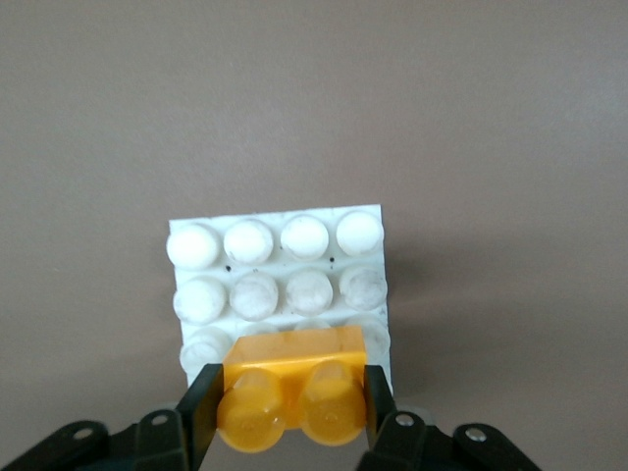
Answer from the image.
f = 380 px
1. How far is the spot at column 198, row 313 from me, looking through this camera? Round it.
roughly 8 in
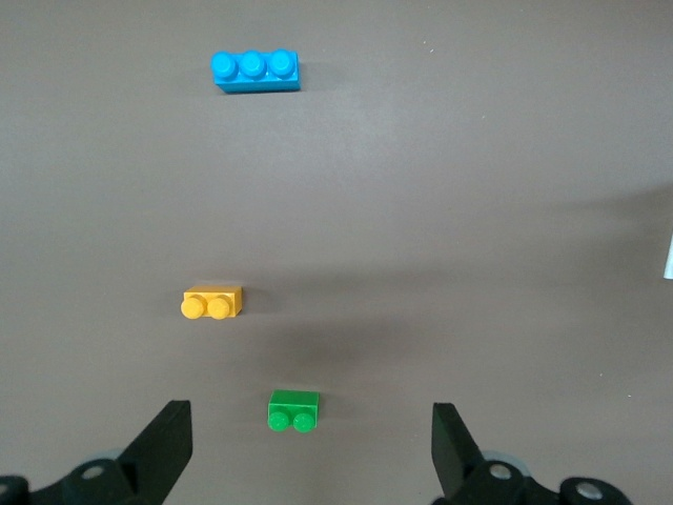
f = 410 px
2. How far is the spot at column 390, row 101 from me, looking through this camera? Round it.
roughly 20 in
